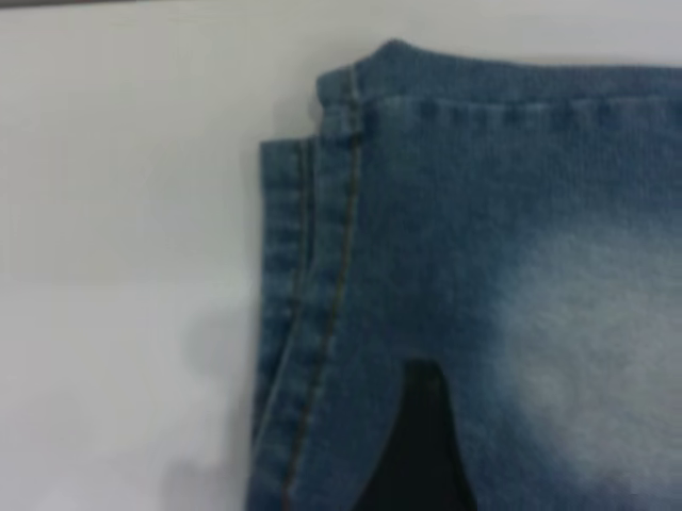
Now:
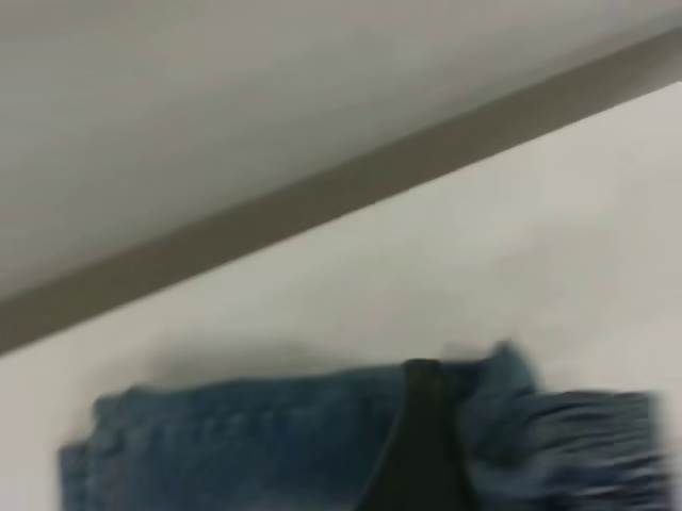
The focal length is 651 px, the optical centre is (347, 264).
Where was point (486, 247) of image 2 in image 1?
out of view
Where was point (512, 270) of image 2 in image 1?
out of view
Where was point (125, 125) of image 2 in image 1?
out of view
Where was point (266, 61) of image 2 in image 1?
out of view
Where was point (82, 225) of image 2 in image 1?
out of view
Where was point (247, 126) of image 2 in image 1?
out of view
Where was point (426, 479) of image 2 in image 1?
on the gripper
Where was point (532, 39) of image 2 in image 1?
out of view
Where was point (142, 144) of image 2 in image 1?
out of view
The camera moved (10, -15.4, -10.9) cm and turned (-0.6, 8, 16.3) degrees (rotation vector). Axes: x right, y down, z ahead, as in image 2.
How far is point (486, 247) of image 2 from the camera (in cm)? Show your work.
In image 1: out of view, so can't triangulate
Estimated depth ≈ 44.4 cm
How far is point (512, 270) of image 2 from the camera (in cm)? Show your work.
In image 1: out of view, so can't triangulate
Estimated depth ≈ 44.2 cm
